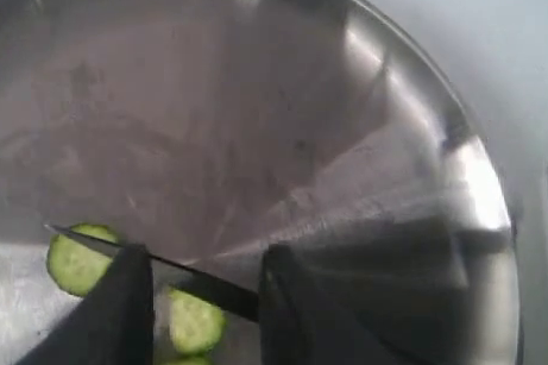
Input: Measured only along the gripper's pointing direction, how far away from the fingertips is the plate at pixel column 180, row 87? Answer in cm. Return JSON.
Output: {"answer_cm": 13.7}
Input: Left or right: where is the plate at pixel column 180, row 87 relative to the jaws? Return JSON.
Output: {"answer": "left"}
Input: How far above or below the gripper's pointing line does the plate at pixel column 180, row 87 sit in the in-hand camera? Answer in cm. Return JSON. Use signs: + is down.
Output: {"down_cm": -0.3}
